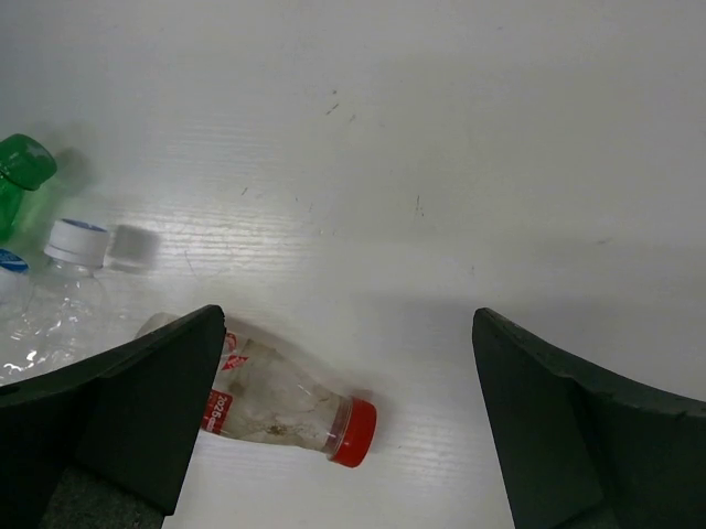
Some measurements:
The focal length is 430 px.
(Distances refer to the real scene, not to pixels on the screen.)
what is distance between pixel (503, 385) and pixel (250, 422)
17.0 cm
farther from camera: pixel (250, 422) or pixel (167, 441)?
Pixel (250, 422)
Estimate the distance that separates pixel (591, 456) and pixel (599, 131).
26.6 cm
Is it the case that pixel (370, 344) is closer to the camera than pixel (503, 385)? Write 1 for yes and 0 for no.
0
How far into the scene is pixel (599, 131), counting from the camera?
28.0 cm
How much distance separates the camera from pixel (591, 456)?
7.1 cm
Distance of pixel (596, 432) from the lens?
6.9 cm
